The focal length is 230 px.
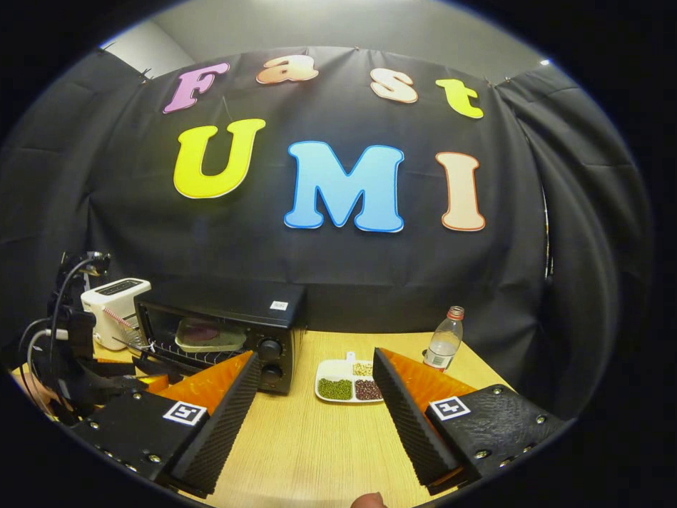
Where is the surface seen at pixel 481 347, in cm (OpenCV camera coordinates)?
(53.2, 37.1, 64.4)

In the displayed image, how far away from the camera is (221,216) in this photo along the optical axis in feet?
1.92

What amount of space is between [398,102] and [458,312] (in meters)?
0.73

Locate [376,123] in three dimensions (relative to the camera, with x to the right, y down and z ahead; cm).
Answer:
(12.7, -44.7, 58.8)

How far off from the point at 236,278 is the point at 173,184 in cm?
41.5

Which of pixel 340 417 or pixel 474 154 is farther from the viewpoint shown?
pixel 474 154

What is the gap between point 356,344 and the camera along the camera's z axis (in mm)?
571

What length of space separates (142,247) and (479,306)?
116.8 cm

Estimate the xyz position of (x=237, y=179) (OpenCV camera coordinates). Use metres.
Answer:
(-0.279, -0.244, 0.574)

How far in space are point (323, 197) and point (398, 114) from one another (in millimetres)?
415

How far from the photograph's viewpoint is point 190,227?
0.58m

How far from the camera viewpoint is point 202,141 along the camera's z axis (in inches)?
21.97

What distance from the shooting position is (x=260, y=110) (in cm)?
56.5

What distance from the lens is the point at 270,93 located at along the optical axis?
0.56m

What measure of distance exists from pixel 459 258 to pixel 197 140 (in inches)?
36.44

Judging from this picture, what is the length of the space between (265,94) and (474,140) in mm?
733

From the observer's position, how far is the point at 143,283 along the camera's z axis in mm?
478

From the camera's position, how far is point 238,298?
39.9cm

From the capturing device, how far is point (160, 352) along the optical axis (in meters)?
0.34

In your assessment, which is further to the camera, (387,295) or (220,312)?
(387,295)

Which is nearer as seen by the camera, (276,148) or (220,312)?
(220,312)
